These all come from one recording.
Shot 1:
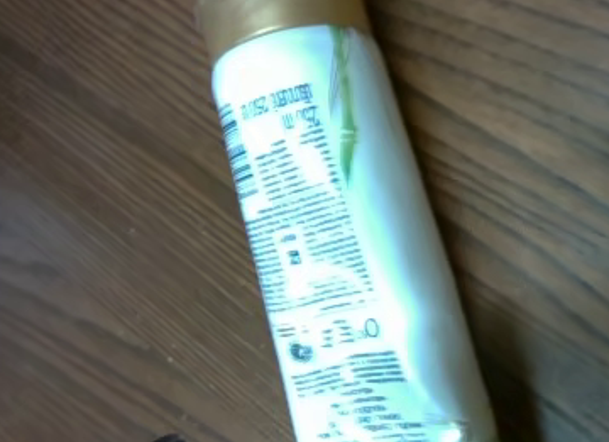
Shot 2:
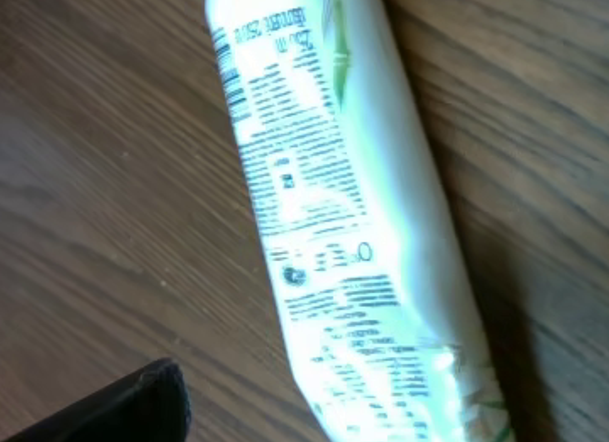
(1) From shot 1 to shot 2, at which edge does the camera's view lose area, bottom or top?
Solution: top
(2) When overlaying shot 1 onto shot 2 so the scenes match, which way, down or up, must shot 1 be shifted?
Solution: up
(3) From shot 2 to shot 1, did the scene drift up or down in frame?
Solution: down
